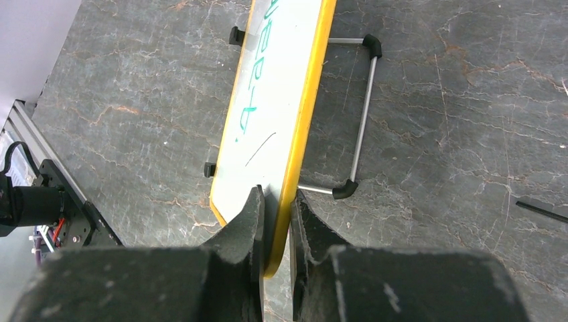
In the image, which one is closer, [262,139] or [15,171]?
[262,139]

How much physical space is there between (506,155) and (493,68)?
0.236ft

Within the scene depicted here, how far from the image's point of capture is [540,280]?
0.206 m

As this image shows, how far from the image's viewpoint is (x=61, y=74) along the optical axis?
0.546 m

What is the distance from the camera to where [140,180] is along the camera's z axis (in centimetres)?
41.0

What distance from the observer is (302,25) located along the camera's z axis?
14.3 cm

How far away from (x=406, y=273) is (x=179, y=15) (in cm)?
46.7

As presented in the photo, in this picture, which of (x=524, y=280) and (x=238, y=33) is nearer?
(x=524, y=280)

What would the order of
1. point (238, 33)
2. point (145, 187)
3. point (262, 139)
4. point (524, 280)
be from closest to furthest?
point (262, 139)
point (524, 280)
point (238, 33)
point (145, 187)

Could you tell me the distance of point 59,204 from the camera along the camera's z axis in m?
0.466

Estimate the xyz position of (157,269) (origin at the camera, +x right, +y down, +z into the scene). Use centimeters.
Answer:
(-1.4, 1.2, 3.3)

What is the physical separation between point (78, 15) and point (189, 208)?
1.524ft

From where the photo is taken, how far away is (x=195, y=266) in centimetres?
3.3

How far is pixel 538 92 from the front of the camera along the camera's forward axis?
0.714ft

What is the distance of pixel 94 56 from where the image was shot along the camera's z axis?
502 mm

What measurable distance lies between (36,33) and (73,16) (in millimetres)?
88

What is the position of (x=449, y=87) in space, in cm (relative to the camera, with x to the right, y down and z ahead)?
(14.2, -6.4, 24.6)
